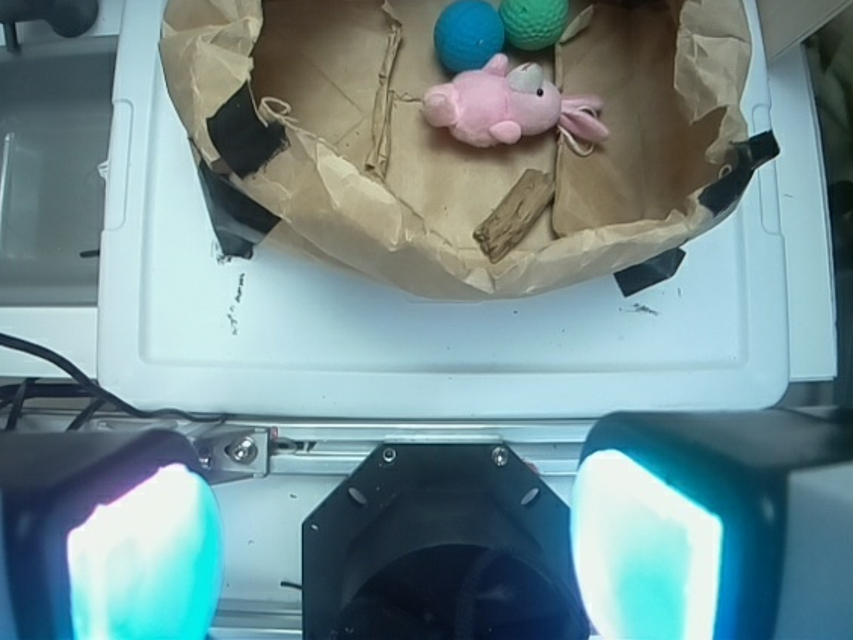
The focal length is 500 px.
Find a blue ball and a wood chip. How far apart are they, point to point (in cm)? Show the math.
Blue ball: pixel (470, 35), depth ~ 26.6 cm
Wood chip: pixel (514, 216), depth ~ 27.9 cm
Difference in the image plane ~ 10.1 cm
Depth difference = 27.9 - 26.6 = 1.3 cm
Distance = sqrt(difference in the image plane**2 + depth difference**2) = sqrt(10.1**2 + 1.3**2) = 10.2 cm
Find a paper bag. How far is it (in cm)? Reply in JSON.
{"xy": [299, 58], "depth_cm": 30.0}
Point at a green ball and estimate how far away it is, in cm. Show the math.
Position in the image: (535, 9)
Edges: (503, 20), (569, 3)
Size in the image = sqrt((569 - 503)**2 + (20 - 3)**2) = 68 px
True size ~ 3.7 cm
Depth = focal length * true size / size in the image = 500 * 3.7 / 68 = 27.2 cm
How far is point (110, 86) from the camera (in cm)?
32.2
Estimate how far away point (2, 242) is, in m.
0.318
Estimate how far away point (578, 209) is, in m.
0.283
